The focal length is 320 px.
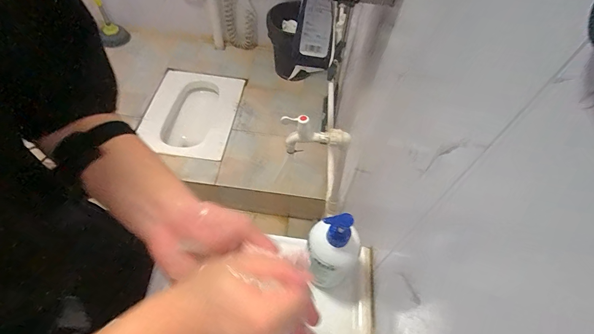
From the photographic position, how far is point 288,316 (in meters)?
0.240

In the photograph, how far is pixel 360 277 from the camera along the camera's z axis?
1.749 feet

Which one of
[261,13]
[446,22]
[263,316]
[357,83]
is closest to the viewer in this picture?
[263,316]

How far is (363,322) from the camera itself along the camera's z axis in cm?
49.3

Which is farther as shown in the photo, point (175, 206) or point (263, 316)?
point (175, 206)

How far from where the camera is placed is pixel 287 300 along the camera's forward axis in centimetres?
24.5

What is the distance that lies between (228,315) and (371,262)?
1.166ft

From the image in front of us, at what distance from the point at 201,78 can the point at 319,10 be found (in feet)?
3.730

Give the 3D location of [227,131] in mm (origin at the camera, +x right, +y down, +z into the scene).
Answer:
(-326, -167, 1497)

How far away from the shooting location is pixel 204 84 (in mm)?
1654

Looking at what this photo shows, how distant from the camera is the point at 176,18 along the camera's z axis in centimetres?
163.3

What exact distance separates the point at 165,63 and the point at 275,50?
0.588 m

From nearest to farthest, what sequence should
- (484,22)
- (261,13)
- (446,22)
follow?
(484,22) → (446,22) → (261,13)

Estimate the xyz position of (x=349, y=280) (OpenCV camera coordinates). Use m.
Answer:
(0.085, 0.185, 0.529)

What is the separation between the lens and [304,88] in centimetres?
166.2

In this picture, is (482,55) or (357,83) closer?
(482,55)

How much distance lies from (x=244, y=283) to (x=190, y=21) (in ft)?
5.630

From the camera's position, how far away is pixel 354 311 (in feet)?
1.648

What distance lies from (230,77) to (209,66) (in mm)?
143

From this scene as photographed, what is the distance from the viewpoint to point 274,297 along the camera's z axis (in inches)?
9.61

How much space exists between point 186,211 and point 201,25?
5.350 feet

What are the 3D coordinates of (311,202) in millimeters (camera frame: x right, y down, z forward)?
(57, 143, 1307)

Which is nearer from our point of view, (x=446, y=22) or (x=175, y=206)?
(x=175, y=206)
